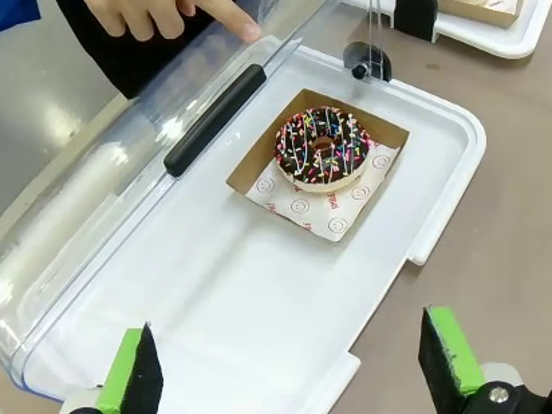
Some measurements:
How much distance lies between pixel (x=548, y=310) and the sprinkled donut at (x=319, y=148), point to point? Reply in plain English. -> distance from pixel (x=548, y=310) to the sprinkled donut at (x=319, y=148) is roughly 276 millimeters
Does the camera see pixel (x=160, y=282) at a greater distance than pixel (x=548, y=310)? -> Yep
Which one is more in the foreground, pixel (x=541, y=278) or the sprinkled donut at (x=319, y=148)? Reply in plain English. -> Comparing pixel (x=541, y=278) and the sprinkled donut at (x=319, y=148), the smaller distance from the camera belongs to pixel (x=541, y=278).
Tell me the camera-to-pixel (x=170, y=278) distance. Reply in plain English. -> From the viewpoint of this photo, pixel (x=170, y=278) is 463 millimeters away.
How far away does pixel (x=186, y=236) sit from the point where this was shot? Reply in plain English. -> Pixel (x=186, y=236) has a depth from the camera of 483 millimeters.
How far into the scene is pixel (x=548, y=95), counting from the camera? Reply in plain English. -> From the viewpoint of this photo, pixel (x=548, y=95) is 507 millimeters away.
